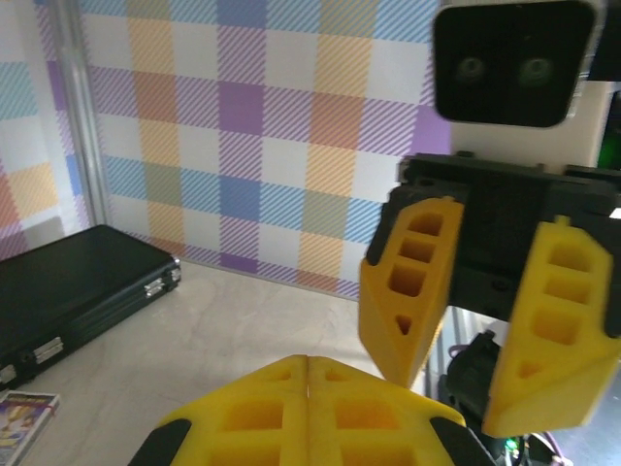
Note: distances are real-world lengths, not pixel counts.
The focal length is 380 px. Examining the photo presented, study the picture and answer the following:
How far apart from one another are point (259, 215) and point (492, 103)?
662 mm

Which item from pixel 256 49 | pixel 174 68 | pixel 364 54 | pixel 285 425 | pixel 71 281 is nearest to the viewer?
pixel 285 425

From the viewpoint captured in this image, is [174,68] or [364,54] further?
[174,68]

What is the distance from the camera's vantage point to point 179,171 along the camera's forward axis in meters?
0.78

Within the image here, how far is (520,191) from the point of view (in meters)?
0.14

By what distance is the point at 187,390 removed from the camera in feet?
1.61

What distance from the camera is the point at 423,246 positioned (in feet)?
0.41

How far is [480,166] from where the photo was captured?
14.5cm

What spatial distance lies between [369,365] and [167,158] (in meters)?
0.56

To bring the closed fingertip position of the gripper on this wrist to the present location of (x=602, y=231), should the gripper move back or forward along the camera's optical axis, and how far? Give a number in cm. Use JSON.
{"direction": "forward", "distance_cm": 2.1}

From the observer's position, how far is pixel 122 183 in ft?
2.72

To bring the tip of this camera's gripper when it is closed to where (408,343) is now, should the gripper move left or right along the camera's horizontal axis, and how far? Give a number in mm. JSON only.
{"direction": "right", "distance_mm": 28}

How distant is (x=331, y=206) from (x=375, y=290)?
60.8 centimetres

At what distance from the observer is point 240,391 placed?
0.07 metres

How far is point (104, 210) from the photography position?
0.85 meters

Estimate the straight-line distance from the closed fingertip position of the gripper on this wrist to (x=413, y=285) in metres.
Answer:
0.05

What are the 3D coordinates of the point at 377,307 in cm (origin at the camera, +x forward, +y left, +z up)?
(11.5, -2.2, -2.2)

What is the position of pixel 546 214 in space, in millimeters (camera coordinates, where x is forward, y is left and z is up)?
(126, -81, 7)

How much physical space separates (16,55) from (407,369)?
811 mm

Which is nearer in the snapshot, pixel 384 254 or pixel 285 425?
pixel 285 425

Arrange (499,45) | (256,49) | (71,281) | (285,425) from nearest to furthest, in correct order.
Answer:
(285,425) < (499,45) < (71,281) < (256,49)

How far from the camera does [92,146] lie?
2.578 feet

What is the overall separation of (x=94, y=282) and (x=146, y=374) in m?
0.17

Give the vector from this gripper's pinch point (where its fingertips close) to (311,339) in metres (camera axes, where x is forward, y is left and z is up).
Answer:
(0.501, -0.010, -0.128)

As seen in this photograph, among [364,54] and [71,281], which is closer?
[71,281]

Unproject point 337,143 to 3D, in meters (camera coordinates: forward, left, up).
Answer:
(0.670, -0.057, 0.160)

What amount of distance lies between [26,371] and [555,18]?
1.938 feet
